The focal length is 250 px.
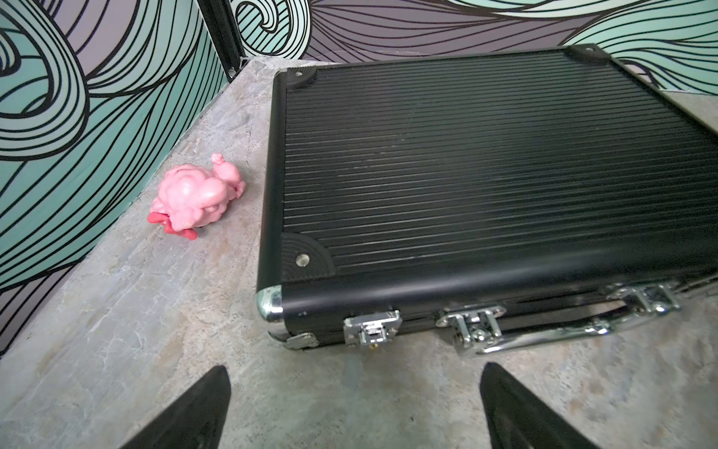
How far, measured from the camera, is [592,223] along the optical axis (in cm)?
13.2

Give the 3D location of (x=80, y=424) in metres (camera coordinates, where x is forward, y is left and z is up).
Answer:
(0.135, 0.148, -0.099)

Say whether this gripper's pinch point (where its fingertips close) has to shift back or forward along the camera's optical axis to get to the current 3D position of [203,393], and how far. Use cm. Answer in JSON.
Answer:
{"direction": "back", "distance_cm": 1.8}

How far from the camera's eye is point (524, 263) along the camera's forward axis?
0.118 meters

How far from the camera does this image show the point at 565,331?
0.147 metres

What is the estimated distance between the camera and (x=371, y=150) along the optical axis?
0.159 m

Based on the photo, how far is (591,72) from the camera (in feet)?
0.690

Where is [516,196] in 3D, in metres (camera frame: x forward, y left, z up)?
(0.141, -0.091, 0.017)

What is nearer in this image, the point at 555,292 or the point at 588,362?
the point at 555,292

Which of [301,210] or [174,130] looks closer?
[301,210]

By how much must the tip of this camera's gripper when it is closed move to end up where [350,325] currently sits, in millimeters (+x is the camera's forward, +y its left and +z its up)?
(16, 2, 11)

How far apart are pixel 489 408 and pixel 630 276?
0.100m

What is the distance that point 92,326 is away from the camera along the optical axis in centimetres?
16.3

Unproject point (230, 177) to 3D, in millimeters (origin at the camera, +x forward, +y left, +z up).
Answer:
(200, 99, 39)

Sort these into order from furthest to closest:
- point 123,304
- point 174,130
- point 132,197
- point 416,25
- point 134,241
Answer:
1. point 416,25
2. point 174,130
3. point 132,197
4. point 134,241
5. point 123,304

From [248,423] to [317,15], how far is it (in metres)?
0.428

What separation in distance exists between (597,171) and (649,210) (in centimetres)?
3.1

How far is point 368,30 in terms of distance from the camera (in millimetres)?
349

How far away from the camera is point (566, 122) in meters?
0.176

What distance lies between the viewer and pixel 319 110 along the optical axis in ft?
0.597

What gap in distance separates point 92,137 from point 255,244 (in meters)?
0.191

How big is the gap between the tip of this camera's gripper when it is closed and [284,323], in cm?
3.5

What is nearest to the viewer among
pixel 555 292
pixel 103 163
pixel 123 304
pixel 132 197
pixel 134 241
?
pixel 555 292

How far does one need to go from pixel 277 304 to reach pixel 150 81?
12.42 inches

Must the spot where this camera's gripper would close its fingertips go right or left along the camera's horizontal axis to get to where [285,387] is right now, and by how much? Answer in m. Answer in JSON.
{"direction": "left", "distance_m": 0.039}

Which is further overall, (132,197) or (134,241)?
(132,197)

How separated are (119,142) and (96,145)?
0.022 m
